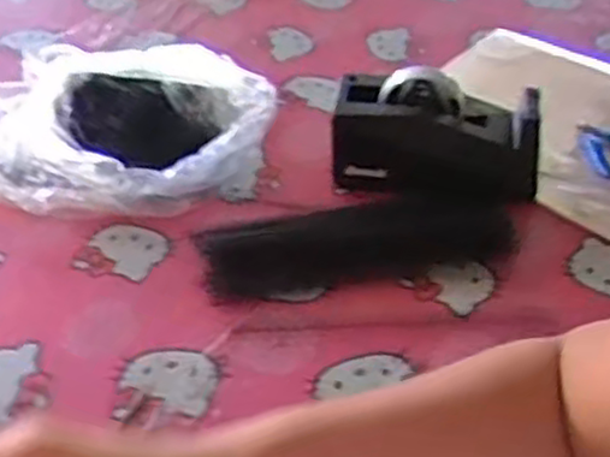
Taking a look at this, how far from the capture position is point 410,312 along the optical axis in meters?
0.742

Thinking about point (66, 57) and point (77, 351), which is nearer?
point (77, 351)

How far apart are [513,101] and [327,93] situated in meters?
0.221

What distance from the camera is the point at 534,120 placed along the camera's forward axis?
816 mm

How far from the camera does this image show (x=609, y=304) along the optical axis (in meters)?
0.752

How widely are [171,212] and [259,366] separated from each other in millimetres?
197

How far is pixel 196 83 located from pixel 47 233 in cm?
21.2

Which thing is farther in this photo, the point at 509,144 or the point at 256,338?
the point at 509,144

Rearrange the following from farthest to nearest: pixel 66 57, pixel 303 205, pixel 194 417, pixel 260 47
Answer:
pixel 260 47 > pixel 66 57 > pixel 303 205 > pixel 194 417

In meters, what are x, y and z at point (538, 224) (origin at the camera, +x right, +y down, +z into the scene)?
(0.218, -0.004, 0.807)

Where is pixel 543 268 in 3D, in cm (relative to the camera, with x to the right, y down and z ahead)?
(21.3, 3.6, 77.2)

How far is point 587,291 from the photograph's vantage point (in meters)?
0.759

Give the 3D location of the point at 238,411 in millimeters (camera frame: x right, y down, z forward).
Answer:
(-51, 142, 674)

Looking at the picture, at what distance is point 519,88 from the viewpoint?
1025 millimetres

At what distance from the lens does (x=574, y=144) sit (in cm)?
91.1

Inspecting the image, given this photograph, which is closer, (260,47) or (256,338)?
(256,338)

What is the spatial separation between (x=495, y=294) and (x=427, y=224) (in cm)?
8.9

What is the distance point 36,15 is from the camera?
1.203 metres

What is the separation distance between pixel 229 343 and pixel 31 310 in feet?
0.581

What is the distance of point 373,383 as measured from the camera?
0.697m

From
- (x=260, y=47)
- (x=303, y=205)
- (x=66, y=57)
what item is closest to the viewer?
(x=303, y=205)

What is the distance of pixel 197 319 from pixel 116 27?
21.38 inches

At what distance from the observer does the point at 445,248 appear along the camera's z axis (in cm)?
78.3
